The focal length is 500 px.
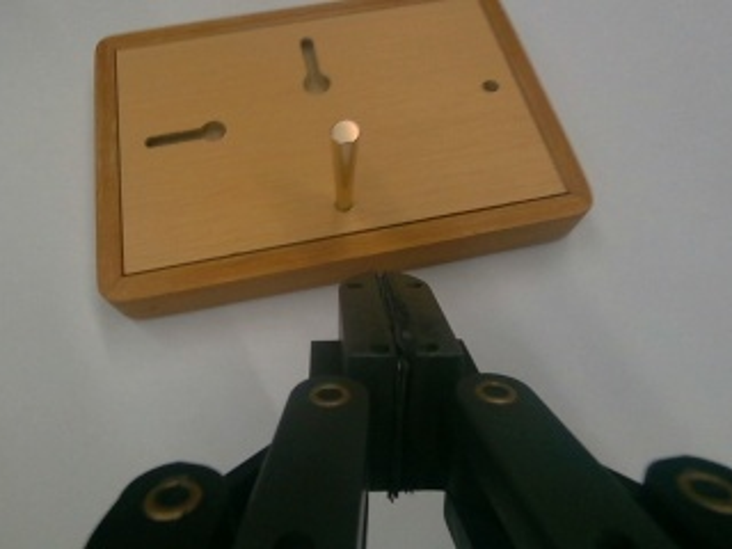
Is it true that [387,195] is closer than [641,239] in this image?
Yes

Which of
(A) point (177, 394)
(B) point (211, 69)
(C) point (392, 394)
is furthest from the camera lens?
(B) point (211, 69)

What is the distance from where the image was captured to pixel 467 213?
0.572ft

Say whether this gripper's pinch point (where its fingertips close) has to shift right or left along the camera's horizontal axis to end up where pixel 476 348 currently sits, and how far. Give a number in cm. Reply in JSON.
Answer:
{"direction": "right", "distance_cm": 3.7}

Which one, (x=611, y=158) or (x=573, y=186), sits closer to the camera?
(x=573, y=186)

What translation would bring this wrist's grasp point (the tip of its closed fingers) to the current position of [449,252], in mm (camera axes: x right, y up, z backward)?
(27, 14, -67)

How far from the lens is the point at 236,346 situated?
173 mm

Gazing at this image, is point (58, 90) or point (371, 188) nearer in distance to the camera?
point (371, 188)

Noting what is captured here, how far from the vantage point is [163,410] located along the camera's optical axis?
0.163 meters

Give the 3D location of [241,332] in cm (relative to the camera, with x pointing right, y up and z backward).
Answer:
(-4.5, -2.1, -17.5)

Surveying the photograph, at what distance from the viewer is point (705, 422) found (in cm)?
17.4

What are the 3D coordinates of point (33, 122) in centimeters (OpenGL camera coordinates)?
(-14.2, 6.5, -20.3)

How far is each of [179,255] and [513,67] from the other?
14.7 cm

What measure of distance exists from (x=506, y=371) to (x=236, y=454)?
0.096 metres

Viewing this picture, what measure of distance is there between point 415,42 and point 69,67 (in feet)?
0.505

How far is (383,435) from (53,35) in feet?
0.817

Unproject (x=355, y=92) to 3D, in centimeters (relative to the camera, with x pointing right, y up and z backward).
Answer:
(-0.4, 7.0, -19.2)

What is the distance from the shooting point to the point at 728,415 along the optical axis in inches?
6.90

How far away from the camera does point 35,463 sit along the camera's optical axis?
15.4 centimetres

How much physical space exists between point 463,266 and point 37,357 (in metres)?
0.157

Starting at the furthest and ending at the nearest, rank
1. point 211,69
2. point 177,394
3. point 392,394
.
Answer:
1. point 211,69
2. point 177,394
3. point 392,394

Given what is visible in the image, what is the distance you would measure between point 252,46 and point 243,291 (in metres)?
0.102

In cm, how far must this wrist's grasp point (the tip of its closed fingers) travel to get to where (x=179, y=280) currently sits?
8.0

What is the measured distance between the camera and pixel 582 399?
174 mm

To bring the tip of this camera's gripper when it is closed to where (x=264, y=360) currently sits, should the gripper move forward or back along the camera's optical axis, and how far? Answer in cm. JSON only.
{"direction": "forward", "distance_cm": 6.0}

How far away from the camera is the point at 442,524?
156 millimetres

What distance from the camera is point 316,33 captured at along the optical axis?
20.3 centimetres
